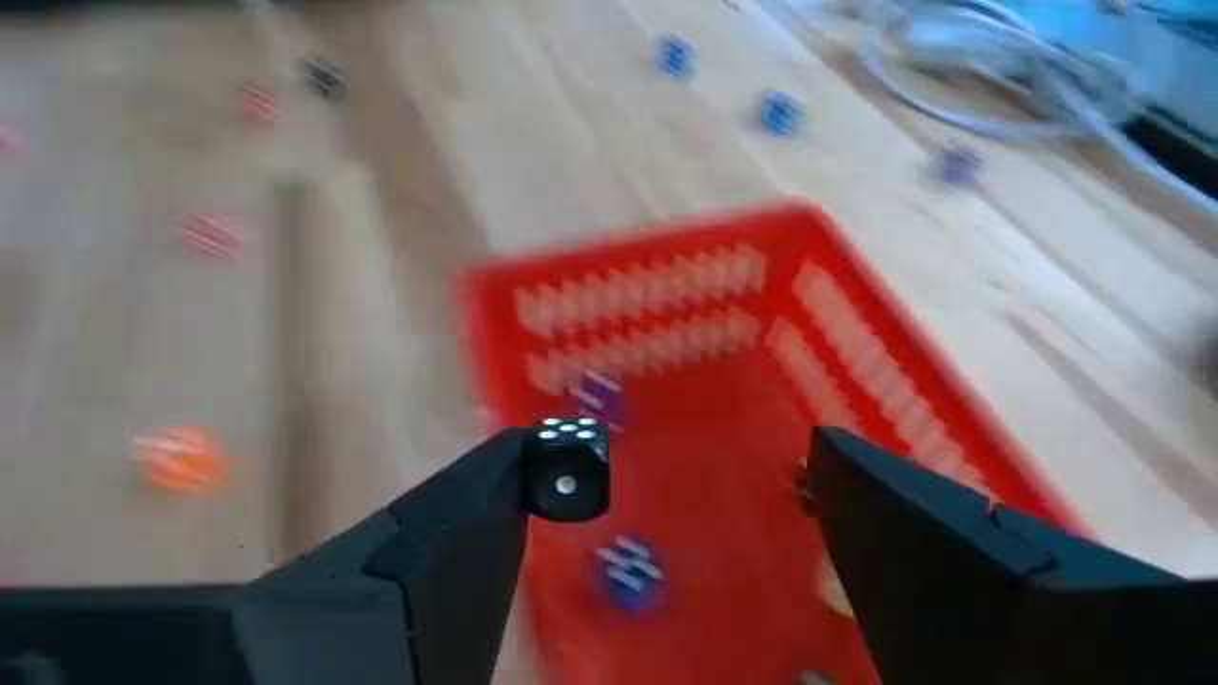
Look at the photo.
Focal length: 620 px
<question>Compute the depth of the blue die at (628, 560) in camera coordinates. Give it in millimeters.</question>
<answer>169 millimeters</answer>
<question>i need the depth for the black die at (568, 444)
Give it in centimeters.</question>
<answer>9.6 centimeters</answer>
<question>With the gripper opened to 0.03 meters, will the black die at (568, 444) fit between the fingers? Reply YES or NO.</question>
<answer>YES</answer>
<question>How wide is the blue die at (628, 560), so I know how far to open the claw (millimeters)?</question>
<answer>14 millimeters</answer>
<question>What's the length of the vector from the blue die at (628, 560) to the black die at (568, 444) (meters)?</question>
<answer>0.086 meters</answer>
